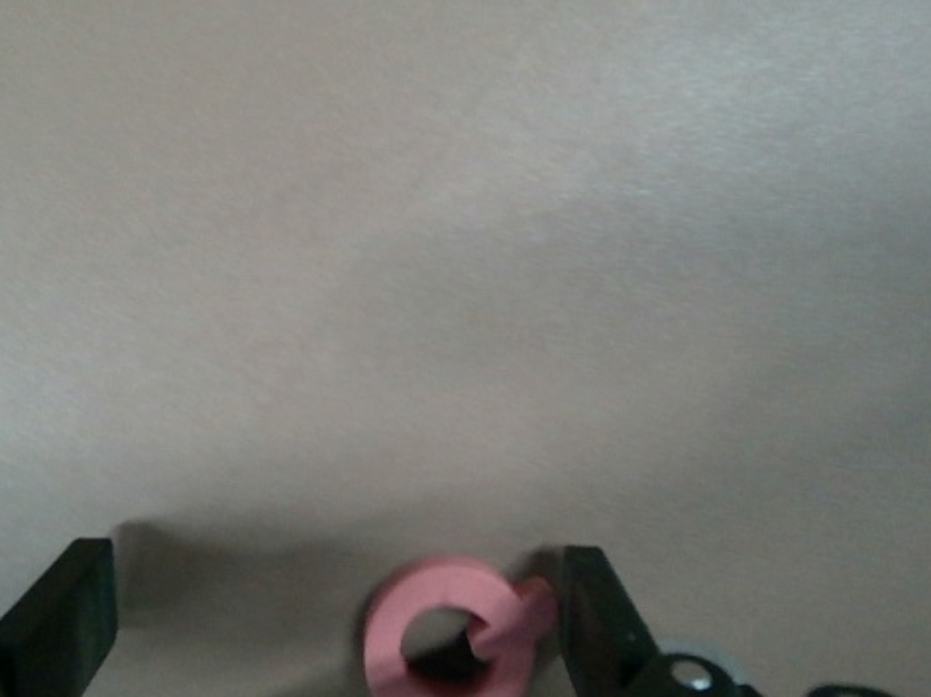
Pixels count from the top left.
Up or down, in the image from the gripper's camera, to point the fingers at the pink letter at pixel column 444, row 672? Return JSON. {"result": "down"}
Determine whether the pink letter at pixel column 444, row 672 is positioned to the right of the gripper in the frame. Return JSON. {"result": true}
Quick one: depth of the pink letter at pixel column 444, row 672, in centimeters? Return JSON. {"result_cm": 14.8}
